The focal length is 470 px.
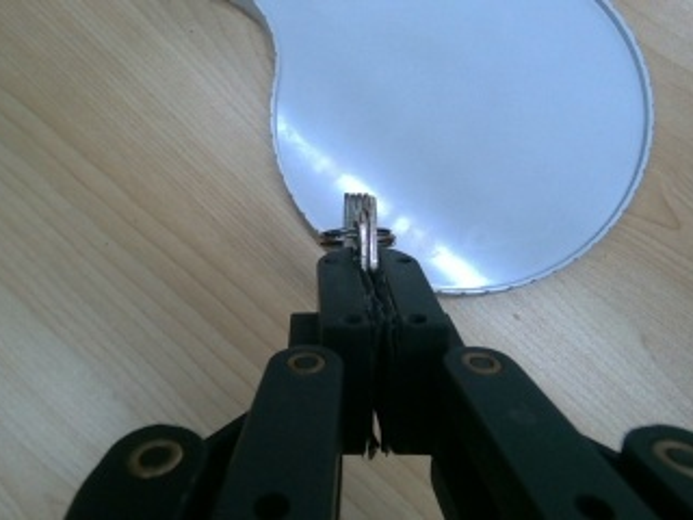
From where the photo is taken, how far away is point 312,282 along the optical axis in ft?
0.719

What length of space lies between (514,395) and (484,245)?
0.147 m

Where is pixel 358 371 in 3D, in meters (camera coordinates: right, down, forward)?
(0.002, 0.019, 0.080)

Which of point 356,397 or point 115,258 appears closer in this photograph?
point 356,397

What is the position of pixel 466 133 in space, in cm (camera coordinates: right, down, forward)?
(5.4, -5.7, 21.4)

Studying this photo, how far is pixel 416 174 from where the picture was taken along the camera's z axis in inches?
8.33

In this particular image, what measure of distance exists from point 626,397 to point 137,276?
0.749 feet

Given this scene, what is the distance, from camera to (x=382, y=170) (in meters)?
0.212

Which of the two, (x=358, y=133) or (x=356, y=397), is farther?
(x=358, y=133)

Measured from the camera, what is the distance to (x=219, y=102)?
0.232 metres

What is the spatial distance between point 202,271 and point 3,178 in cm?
11.8

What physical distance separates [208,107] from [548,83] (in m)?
0.161

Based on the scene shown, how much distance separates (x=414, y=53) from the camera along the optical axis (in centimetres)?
22.1

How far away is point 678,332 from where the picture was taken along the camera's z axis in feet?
0.691

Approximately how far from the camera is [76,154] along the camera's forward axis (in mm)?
231

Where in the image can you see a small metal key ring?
(360, 228)

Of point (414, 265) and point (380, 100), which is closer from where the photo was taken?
point (414, 265)

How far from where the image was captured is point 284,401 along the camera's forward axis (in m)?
0.063
